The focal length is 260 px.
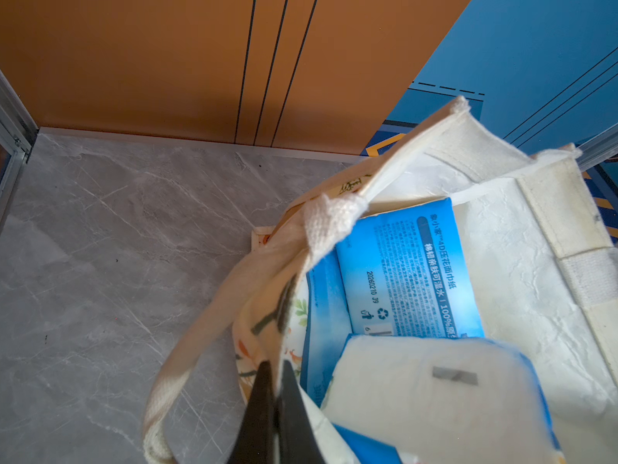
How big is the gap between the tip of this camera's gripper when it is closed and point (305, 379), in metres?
0.118

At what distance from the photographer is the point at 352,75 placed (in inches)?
16.22

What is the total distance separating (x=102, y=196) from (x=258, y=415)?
0.407m

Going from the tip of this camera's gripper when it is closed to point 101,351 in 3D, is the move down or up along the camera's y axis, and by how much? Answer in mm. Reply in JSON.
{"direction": "down", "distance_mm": 80}

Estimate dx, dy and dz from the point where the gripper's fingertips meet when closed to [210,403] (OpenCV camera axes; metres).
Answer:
(-0.104, 0.138, 0.198)

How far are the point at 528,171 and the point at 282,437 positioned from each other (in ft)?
0.862

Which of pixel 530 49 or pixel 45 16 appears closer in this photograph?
pixel 45 16

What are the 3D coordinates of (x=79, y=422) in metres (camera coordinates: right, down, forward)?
(-0.239, 0.186, 0.245)

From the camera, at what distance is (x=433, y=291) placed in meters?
0.212

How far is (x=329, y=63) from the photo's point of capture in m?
0.385

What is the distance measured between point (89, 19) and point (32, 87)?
14.4 cm

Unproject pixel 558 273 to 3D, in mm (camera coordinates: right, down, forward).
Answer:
(199, 31, 236)

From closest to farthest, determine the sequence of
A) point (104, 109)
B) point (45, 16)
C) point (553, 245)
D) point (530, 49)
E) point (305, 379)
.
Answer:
point (305, 379) → point (553, 245) → point (45, 16) → point (104, 109) → point (530, 49)

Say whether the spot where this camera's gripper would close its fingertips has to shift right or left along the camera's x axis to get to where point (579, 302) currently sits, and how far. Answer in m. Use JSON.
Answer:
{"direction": "right", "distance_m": 0.223}

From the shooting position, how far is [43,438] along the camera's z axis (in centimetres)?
23.1

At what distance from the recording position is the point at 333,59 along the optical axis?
15.04 inches

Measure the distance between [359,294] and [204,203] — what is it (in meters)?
0.282

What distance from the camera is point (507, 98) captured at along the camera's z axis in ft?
1.804

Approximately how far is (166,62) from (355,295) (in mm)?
375

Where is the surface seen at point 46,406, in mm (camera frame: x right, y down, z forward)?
(-272, 170, 240)

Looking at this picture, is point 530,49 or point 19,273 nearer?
point 19,273

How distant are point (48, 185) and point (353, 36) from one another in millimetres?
467

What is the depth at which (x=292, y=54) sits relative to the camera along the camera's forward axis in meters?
0.362

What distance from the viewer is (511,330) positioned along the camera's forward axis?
0.246 m

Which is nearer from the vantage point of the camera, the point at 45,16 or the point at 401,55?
the point at 45,16

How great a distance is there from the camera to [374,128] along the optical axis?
51.8 cm

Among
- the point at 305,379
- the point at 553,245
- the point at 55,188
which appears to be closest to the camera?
the point at 305,379
